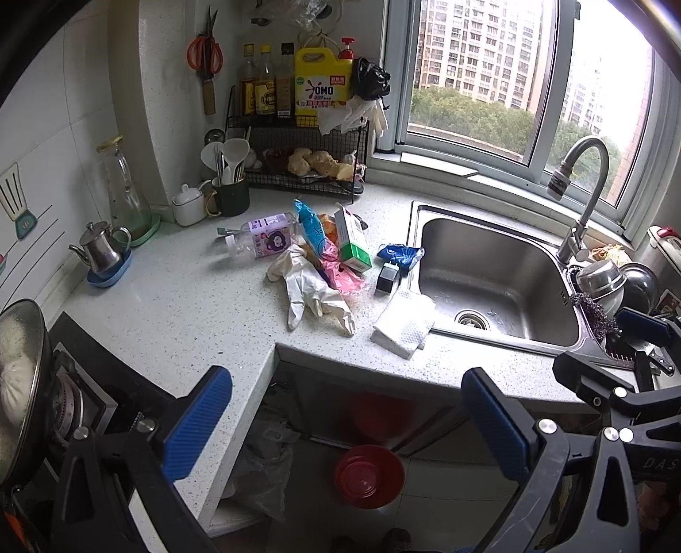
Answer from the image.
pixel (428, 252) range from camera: 26.8 inches.
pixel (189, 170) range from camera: 22.4 inches.
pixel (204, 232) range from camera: 21.1 inches.
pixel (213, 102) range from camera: 20.1 inches.
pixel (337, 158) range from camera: 26.3 inches.
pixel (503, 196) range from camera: 24.9 inches.
